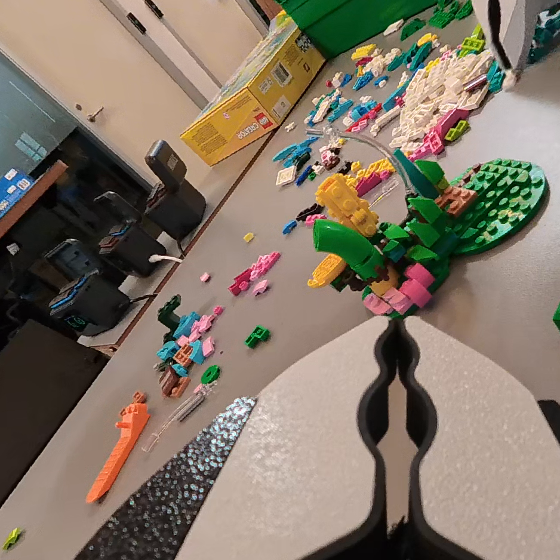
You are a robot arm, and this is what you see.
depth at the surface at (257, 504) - 7.2 cm
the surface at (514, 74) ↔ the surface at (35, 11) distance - 462.7 cm
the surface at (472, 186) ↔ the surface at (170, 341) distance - 27.7 cm
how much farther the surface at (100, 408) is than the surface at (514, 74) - 14.7 cm
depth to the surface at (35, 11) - 425.8 cm
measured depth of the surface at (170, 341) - 42.4 cm
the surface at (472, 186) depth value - 24.8 cm
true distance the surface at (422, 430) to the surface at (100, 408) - 42.3 cm
